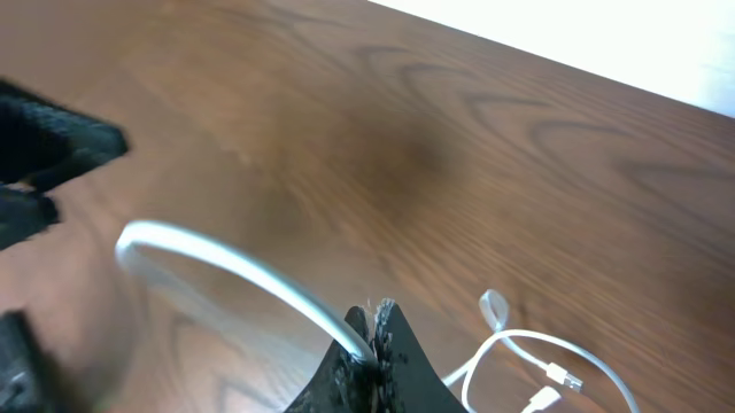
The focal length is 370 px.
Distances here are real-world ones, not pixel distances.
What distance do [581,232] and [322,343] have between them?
0.301 m

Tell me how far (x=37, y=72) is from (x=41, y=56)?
0.032 metres

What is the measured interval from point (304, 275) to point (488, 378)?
0.751ft

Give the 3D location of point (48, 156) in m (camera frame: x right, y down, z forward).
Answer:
(-0.180, -0.027, 0.211)

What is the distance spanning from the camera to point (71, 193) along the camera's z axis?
2.119 feet

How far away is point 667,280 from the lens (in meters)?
0.346

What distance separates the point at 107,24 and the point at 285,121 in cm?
50.8

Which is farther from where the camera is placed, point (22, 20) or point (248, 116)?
point (22, 20)

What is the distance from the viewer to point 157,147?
63.0cm

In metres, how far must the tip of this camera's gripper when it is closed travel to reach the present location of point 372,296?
0.331

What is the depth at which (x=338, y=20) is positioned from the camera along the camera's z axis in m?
0.633

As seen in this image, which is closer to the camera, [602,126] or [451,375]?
[451,375]

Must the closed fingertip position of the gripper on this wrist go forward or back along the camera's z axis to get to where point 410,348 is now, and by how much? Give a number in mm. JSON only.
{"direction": "back", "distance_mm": 27}

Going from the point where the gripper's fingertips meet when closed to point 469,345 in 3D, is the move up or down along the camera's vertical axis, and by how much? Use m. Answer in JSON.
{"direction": "down", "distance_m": 0.106}

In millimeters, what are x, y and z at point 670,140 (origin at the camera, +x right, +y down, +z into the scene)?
(329, -69, 397)

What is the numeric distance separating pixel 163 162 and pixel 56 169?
42.3 cm

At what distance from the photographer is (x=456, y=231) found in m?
0.422

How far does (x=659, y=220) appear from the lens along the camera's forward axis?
36.8 centimetres

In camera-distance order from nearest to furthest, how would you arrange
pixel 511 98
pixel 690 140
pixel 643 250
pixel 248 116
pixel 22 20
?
1. pixel 643 250
2. pixel 690 140
3. pixel 511 98
4. pixel 248 116
5. pixel 22 20

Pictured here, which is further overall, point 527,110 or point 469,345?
point 527,110

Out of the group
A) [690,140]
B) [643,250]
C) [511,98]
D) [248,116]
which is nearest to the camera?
[643,250]

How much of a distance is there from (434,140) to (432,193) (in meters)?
0.075

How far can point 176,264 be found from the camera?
51.6 centimetres

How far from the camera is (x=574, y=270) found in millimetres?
372

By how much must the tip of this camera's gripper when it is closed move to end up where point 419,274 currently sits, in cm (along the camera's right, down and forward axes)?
(6.2, 4.3, 31.9)

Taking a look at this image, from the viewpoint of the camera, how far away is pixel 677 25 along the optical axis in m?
0.354

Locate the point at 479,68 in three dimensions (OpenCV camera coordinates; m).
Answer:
(0.158, -0.186, 0.508)
